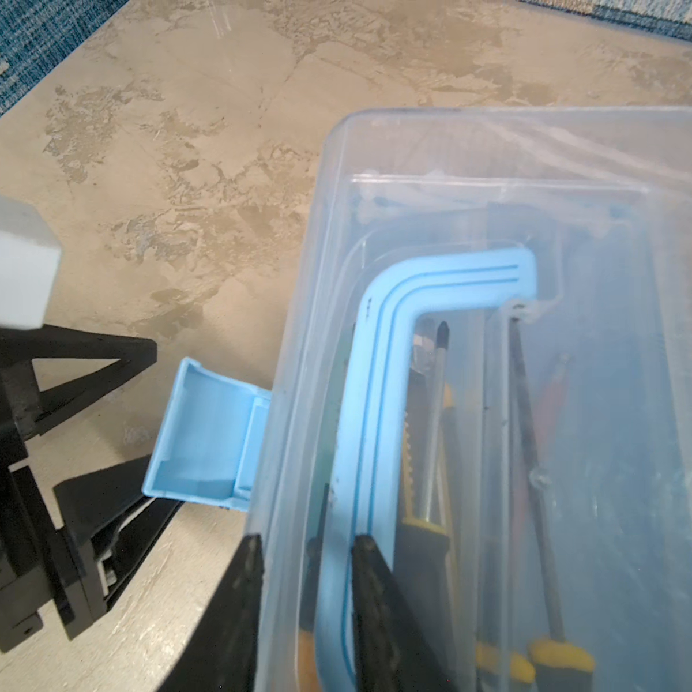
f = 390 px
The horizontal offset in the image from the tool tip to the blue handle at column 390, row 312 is 26 millimeters to the right.
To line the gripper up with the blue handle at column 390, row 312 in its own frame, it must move 42 millimeters up.
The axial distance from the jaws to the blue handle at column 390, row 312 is 45 millimeters.
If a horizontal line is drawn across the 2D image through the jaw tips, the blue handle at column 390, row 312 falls above it.
